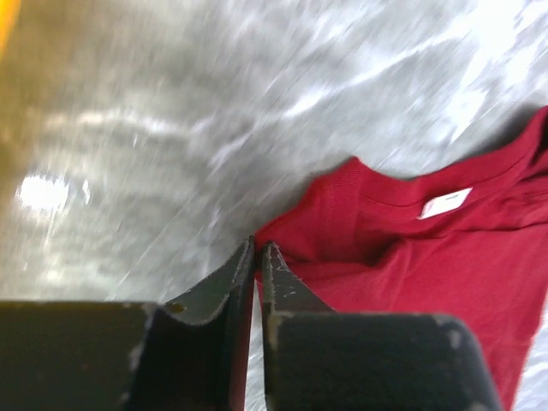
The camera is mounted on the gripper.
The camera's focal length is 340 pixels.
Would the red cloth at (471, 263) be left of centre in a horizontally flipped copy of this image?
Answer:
Yes
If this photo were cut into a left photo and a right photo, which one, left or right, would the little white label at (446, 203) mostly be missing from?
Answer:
Left
